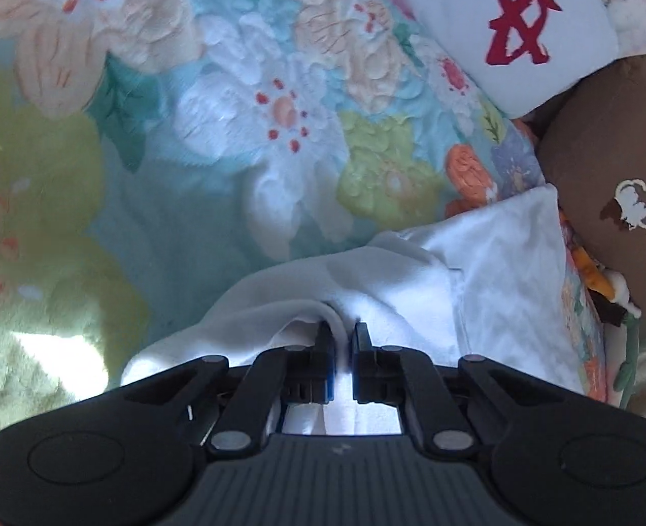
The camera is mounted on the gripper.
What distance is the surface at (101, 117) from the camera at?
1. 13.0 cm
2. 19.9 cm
1. 13.0 cm
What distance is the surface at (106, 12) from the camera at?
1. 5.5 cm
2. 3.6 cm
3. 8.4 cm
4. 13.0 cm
4. 13.0 cm
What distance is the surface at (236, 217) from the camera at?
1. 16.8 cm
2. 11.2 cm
1. 16.8 cm
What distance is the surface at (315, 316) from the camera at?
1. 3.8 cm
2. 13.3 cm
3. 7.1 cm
2. 13.3 cm
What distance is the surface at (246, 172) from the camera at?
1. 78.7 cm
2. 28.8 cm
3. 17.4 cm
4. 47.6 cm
3. 17.4 cm
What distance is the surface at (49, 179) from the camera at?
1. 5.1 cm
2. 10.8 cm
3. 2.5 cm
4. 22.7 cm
2. 10.8 cm
